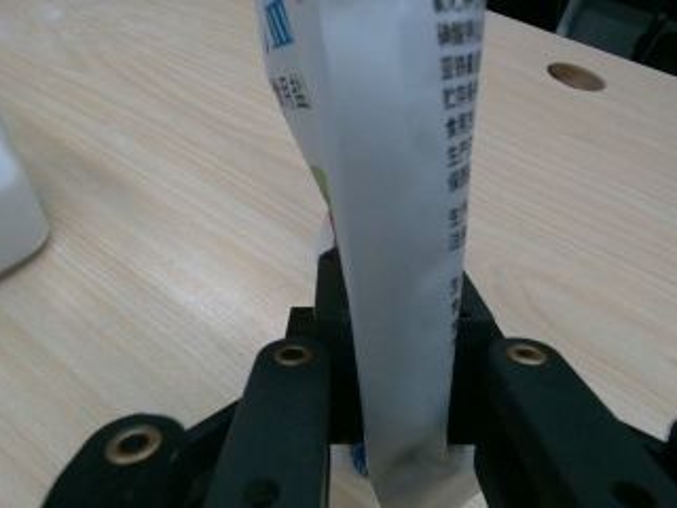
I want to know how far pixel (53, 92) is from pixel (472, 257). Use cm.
approx. 25.8cm

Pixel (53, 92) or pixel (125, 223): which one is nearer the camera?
pixel (125, 223)

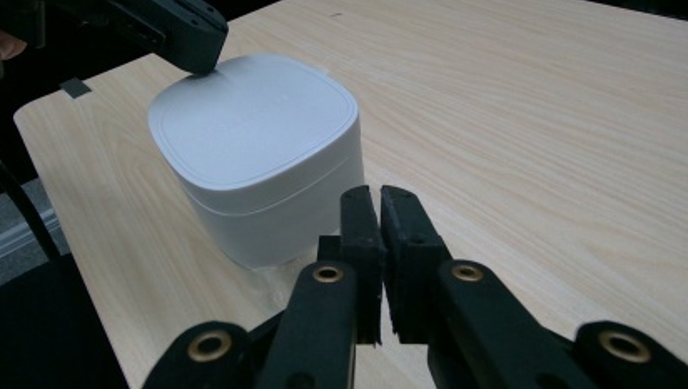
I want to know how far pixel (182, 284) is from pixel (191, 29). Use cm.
approx. 15.2cm

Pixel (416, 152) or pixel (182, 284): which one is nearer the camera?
pixel (182, 284)

